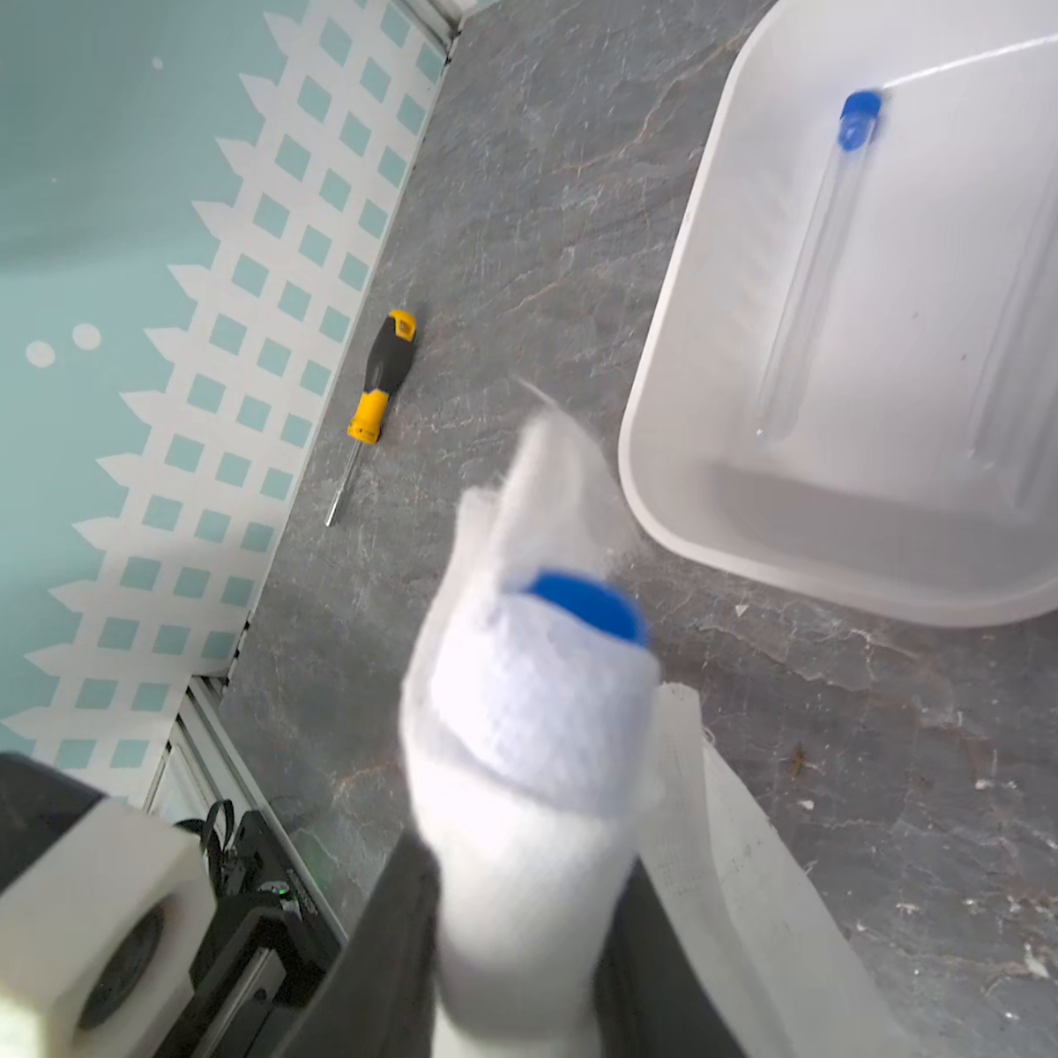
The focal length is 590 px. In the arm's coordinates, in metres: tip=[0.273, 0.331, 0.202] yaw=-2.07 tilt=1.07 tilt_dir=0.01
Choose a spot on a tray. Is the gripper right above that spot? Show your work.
Tray: pixel (678, 523)
Spot straight below the gripper: (842, 815)
Offset right in the image ≈ -0.024 m
Offset up in the image ≈ 0.100 m
Image right, in the arm's axes = (cos(yaw), sin(yaw)) = (cos(-2.07), sin(-2.07)) = (-0.479, -0.878)
Image up, in the arm's axes = (-sin(yaw), cos(yaw)) = (0.878, -0.479)
Move = offset right * image right + offset up * image up = -0.024 * (-0.479, -0.878) + 0.100 * (0.878, -0.479) = (0.099, -0.027) m
New position = tip + move = (0.273, 0.331) + (0.099, -0.027) = (0.372, 0.304) m
Length of the move = sqrt(0.099^2 + (-0.027)^2) = 0.103 m
Lined up (within 0.02 m)? 0.103 >= 0.02, so no
